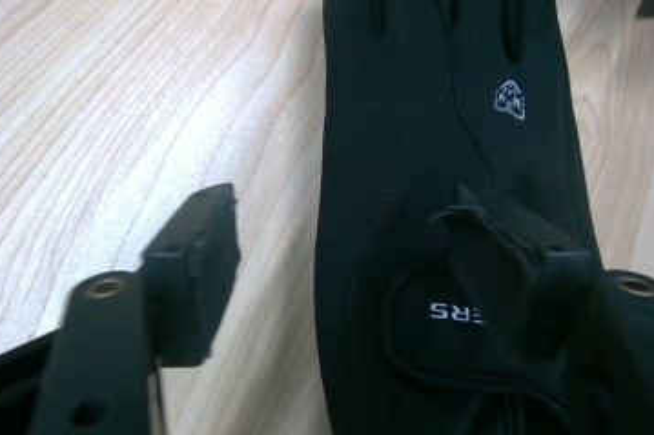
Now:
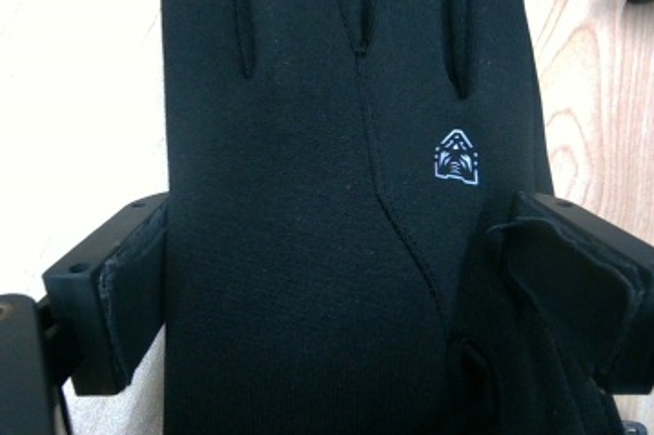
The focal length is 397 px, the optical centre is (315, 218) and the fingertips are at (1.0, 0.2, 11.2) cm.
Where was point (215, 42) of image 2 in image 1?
[358, 14]
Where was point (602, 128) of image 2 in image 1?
[609, 113]
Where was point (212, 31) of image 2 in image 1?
[356, 7]
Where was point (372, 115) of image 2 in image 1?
[456, 66]
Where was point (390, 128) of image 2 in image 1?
[466, 74]
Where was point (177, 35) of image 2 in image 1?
[334, 7]
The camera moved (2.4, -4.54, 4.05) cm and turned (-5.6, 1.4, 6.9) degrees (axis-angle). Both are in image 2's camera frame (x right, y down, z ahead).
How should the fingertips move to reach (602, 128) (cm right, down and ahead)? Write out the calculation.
Same point in image 1: (609, 113)
Lens distortion: small
Corrected for the turn = (609, 113) rotated by (5.6, -1.4, -6.9) degrees = (587, 37)
Parallax in y = 37 - 128 = -91 px
Pixels from centre = 37 - 218 = -181 px
Depth = (focal length * move down - pixels from centre * move ahead) / parallax = (397 * (-4.54) - (-181) * 4.05) / (-91) = (-1802.38 - (-733.05)) / (-91) = -1069.33 / (-91) = 11.8 cm
Right of the camera = (x - centre x) * depth / focal length = (602 - 315) * 11.8 / 397 = 8.5 cm
Down from the camera = (y - centre y) * depth / focal length = (128 - 218) * 11.8 / 397 = -2.7 cm
Offset = (right, down, depth) - fingertips = (8.5, -2.7, 11.8) - (1.0, 0.2, 11.2) = (7.5, -2.9, 0.6) cm
Between the fingers? no
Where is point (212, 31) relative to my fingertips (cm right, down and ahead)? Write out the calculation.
Same point in image 1: (356, 7)
Lens distortion: small
Corrected for the turn = (356, 7) rotated by (5.6, -1.4, -6.9) degrees = (319, -48)
Parallax in x = 319 - 212 = 107 px
Pixels from centre = 319 - 315 = 4 px
Depth = (focal length * move right - pixels from centre * move ahead) / parallax = (397 * 2.4 - 4 * 4.05) / 107 = (952.8 - 16.2) / 107 = 936.6 / 107 = 8.8 cm
Right of the camera = (x - centre x) * depth / focal length = (212 - 315) * 8.8 / 397 = -2.3 cm
Down from the camera = (y - centre y) * depth / focal length = (31 - 218) * 8.8 / 397 = -4.1 cm
Offset = (right, down, depth) - fingertips = (-2.3, -4.1, 8.8) - (1.0, 0.2, 11.2) = (-3.3, -4.3, -2.4) cm
Between the fingers? no
